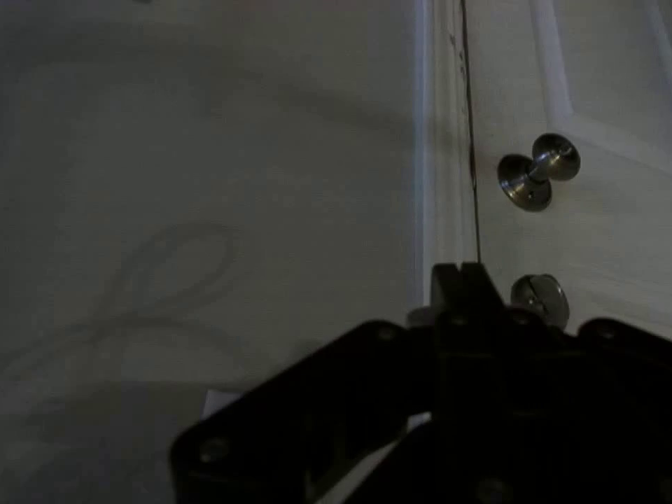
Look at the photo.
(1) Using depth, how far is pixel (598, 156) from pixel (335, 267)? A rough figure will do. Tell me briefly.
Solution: The distance is about 42 centimeters.
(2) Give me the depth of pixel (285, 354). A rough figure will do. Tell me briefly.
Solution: 36 centimeters.
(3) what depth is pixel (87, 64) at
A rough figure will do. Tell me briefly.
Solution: Somewhere near 39 centimeters.
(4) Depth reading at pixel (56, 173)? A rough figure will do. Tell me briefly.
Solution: 36 centimeters from the camera.
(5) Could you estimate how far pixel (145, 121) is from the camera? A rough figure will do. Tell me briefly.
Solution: Estimated at 39 centimeters.
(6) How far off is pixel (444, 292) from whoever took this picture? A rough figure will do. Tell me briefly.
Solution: I'd say 15 centimeters.
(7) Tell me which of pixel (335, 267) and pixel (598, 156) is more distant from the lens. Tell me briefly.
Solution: pixel (598, 156)
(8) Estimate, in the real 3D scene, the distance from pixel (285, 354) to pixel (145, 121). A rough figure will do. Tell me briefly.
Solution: Around 20 centimeters, point to point.
